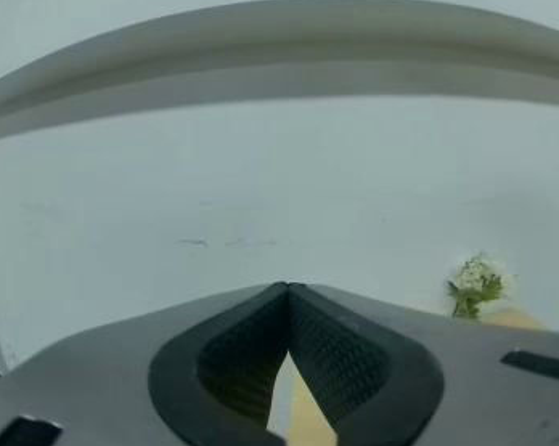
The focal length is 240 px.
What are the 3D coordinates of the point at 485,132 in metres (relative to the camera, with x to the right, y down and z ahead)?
(0.539, -0.208, 0.485)

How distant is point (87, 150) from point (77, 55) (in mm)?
273

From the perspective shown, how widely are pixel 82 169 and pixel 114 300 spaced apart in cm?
39.8

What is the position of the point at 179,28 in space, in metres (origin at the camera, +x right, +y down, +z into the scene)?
(-0.225, -0.416, 0.395)

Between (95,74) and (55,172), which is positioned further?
(55,172)

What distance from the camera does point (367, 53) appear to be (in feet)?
1.576

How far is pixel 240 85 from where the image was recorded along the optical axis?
520mm

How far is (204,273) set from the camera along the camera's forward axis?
59.1 cm

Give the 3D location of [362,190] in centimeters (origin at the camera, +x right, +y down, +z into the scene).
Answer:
(18.8, -7.1, 53.2)

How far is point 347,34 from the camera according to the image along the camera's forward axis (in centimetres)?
44.6

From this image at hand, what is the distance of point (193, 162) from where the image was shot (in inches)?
21.95

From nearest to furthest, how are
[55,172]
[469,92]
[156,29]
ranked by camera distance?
[156,29]
[469,92]
[55,172]

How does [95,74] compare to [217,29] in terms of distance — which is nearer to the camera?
[217,29]

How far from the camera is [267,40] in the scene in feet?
1.563

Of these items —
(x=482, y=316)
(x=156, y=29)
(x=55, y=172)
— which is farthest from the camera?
(x=55, y=172)

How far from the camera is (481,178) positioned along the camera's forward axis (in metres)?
0.503

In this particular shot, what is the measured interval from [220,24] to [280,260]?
0.550 metres

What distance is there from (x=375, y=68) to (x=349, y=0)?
0.192 m

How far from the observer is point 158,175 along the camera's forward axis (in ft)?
1.871

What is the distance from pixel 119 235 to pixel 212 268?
283mm

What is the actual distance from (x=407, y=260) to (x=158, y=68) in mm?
811

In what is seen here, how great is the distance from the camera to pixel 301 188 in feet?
1.783

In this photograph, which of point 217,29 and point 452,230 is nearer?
point 217,29
